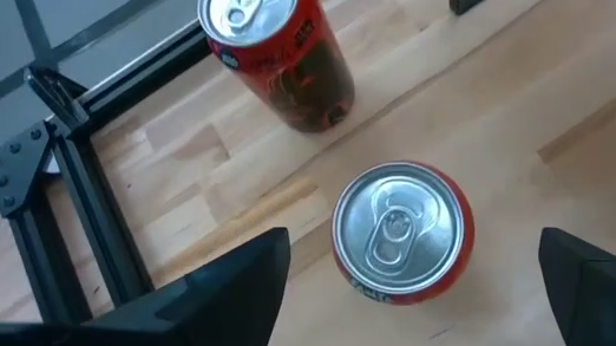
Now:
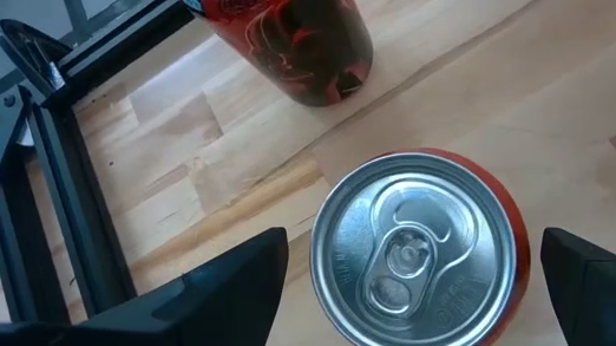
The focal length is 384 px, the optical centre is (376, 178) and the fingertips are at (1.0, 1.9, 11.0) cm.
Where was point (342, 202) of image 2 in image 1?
[353, 197]
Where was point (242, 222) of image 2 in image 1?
[250, 229]
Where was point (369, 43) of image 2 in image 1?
[352, 82]
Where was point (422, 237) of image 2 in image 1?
[405, 215]
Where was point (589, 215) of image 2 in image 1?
[527, 207]
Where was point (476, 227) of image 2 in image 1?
[439, 208]
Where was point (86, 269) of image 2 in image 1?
[116, 278]
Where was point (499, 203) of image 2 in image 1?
[454, 195]
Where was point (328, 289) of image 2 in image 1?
[345, 253]
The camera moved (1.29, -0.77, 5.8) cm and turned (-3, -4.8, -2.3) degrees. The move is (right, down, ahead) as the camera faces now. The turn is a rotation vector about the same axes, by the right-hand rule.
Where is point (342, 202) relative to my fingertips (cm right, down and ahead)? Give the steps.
Same point in image 1: (353, 197)
Lens distortion: small
Corrected for the turn = (353, 197) rotated by (3, 4.8, 2.3) degrees = (385, 177)
Disparity in x = 385 - 342 = 43 px
Pixels from centre = 385 - 376 = 9 px
Depth = (focal length * move right - pixels from centre * move ahead) / disparity = (384 * 1.29 - 9 * 5.8) / 43 = (495.36 - 52.2) / 43 = 443.16 / 43 = 10.3 cm
Right of the camera = (x - centre x) * depth / focal length = (342 - 376) * 10.3 / 384 = -0.9 cm
Down from the camera = (y - centre y) * depth / focal length = (202 - 178) * 10.3 / 384 = 0.6 cm
Offset = (right, down, depth) - fingertips = (-0.9, 0.6, 10.3) - (1.0, 1.9, 11.0) = (-1.9, -1.3, -0.7) cm
Is that point where the fingertips would close? maybe
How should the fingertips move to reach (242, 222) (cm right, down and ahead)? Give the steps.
Same point in image 1: (250, 229)
Lens distortion: small
Corrected for the turn = (250, 229) rotated by (3, 4.8, 2.3) degrees = (284, 203)
Disparity in x = 284 - 242 = 42 px
Pixels from centre = 284 - 376 = -92 px
Depth = (focal length * move right - pixels from centre * move ahead) / disparity = (384 * 1.29 - (-92) * 5.8) / 42 = (495.36 - (-533.6)) / 42 = 1028.96 / 42 = 24.5 cm
Right of the camera = (x - centre x) * depth / focal length = (242 - 376) * 24.5 / 384 = -8.5 cm
Down from the camera = (y - centre y) * depth / focal length = (222 - 178) * 24.5 / 384 = 2.8 cm
Offset = (right, down, depth) - fingertips = (-8.5, 2.8, 24.5) - (1.0, 1.9, 11.0) = (-9.5, 0.9, 13.5) cm
Is that point where the fingertips would close? no
